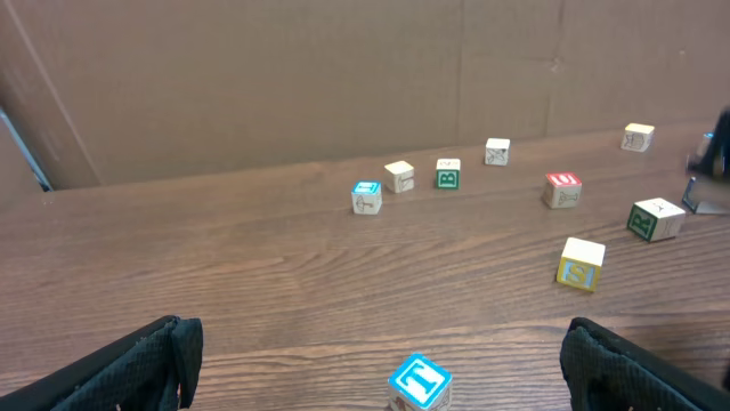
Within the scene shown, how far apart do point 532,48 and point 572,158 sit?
17.5 cm

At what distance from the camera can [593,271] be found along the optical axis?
30.7cm

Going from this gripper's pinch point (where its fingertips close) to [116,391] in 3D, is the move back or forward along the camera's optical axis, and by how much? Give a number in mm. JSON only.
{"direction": "back", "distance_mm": 26}

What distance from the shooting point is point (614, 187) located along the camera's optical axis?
0.46m

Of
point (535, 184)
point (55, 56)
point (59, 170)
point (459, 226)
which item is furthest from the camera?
point (59, 170)

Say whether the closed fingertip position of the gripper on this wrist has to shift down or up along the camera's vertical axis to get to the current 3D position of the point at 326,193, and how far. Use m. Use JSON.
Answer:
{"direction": "up", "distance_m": 0.052}

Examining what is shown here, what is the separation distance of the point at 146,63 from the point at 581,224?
655 mm

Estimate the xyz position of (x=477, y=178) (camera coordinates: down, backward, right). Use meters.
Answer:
(-0.038, -0.514, 0.154)

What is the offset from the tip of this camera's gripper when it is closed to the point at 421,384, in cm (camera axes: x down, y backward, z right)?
(7.6, -13.2, 3.5)

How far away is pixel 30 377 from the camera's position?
30.1 centimetres

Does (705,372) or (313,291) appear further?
(313,291)

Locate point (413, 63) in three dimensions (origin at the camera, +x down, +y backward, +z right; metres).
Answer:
(-0.218, -0.565, 0.072)

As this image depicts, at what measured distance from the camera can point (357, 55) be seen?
22.11 inches

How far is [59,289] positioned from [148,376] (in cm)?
43.3

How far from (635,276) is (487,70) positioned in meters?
0.37

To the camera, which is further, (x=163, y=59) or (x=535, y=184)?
(x=163, y=59)

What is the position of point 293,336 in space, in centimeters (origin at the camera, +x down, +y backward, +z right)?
(10.8, -30.9, -6.1)

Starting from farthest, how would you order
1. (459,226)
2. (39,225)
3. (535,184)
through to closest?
(39,225) → (535,184) → (459,226)

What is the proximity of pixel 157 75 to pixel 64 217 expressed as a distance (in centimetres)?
25.8

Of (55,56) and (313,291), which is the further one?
(55,56)

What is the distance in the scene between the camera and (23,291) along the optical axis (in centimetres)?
40.1

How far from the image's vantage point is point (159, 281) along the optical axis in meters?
0.39

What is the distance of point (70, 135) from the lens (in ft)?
2.14

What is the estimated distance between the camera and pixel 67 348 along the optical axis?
1.063ft

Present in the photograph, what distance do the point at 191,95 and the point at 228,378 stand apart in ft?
1.59

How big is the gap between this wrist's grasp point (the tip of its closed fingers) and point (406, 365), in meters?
0.16

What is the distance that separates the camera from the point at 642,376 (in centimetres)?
6.7
